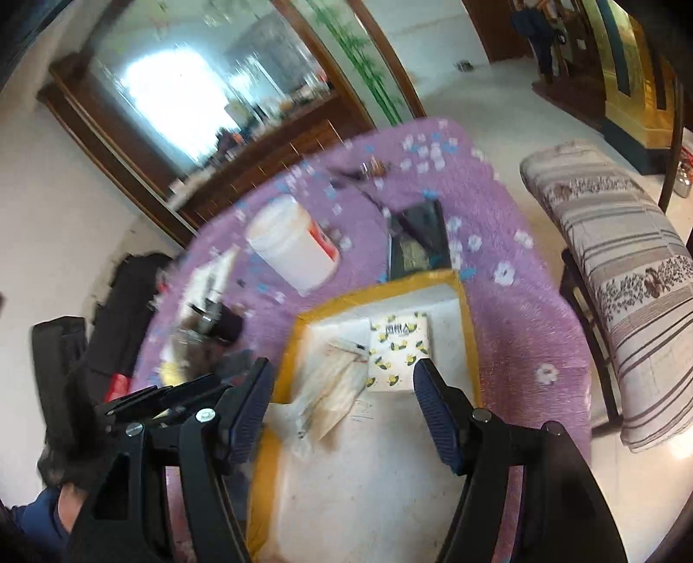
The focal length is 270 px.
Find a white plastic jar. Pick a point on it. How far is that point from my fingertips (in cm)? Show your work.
Where the fingertips would meet: pixel (345, 366), depth ≈ 12.9 cm
White plastic jar: pixel (292, 242), depth ≈ 30.9 cm
Forward = object depth - fingertip depth = 30.9 - 12.9 = 18.0 cm
Right of the fingertips ≈ -6.2 cm
Down from the fingertips ≈ -9.6 cm
Total distance = √(forward² + right² + down²) = √(18.0² + (-6.2)² + (-9.6)²) = 21.3 cm
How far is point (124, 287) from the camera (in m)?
1.228
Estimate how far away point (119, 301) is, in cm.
118.1
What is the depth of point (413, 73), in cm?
292.9
